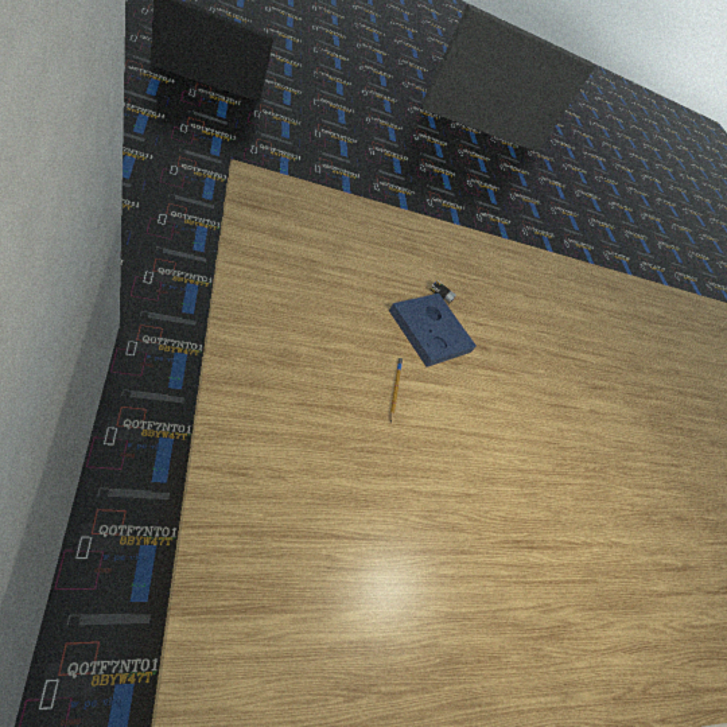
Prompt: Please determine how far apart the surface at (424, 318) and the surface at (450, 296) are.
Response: 10.0 cm

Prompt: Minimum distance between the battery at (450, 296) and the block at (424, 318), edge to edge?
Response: 0.9 cm

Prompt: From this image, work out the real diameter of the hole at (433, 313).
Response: 3.5 cm

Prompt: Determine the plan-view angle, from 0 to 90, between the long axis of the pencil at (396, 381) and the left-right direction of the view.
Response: 80 degrees

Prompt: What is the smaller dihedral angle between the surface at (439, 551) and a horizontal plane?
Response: 0 degrees

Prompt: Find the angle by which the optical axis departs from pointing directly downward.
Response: 41 degrees

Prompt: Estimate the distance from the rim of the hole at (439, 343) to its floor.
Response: 0.6 cm

